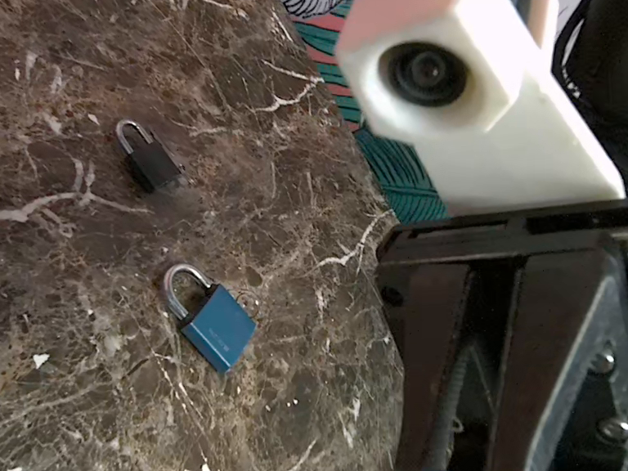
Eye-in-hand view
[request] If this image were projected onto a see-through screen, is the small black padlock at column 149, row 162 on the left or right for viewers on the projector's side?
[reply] Left.
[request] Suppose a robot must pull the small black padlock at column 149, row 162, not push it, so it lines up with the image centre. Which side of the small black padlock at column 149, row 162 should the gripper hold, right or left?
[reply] Right.
